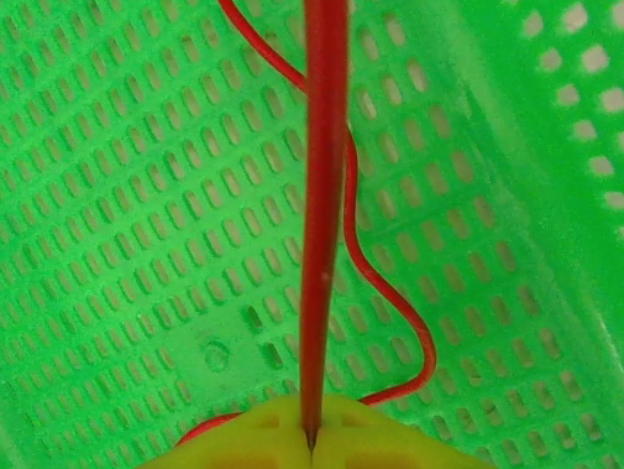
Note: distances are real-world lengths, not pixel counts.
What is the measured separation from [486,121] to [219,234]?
0.237 ft

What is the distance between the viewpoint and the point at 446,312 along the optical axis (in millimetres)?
119

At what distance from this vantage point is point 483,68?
4.06 inches

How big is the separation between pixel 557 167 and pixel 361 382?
0.233 feet

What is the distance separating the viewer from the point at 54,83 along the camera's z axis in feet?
0.448

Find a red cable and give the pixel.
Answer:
(320,189)

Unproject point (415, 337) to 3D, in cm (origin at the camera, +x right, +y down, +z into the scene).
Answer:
(2.6, 2.6, 12.2)

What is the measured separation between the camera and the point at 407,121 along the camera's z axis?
11.3 centimetres

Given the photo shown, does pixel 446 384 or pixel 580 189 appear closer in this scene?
pixel 580 189

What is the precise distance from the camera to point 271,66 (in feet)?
0.390

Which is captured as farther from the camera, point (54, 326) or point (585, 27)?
point (54, 326)

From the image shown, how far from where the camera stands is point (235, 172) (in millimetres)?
127

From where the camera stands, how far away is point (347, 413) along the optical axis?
3.25 inches

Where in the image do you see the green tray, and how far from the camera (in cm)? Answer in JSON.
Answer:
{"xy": [100, 189], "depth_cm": 13.9}

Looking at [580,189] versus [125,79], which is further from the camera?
[125,79]

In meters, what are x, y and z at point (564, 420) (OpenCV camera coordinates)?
(0.061, 0.045, 0.117)

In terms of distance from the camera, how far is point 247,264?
5.17 inches

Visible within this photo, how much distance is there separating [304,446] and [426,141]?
0.072 m

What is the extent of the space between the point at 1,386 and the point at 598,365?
0.602 feet
